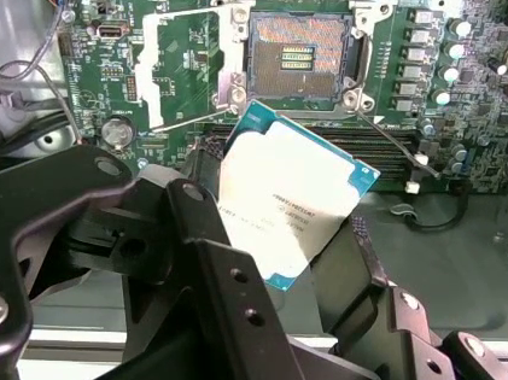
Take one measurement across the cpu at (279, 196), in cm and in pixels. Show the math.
Physical size ≈ 4.1 cm
Endpoints: (224, 157), (332, 234)
Size in pixels = √((332 − 224)² + (234 − 157)²) = 133 px
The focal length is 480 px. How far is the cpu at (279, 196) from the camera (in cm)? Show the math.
Depth = focal length × physical size ÷ size in pixels = 480 × 4.1 ÷ 133 = 14.8 cm
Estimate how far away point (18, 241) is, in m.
0.079
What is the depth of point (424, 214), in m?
0.321
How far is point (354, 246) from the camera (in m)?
0.141
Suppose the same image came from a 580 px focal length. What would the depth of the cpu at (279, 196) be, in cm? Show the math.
Depth = focal length × physical size ÷ size in pixels = 580 × 4.1 ÷ 133 = 17.9 cm
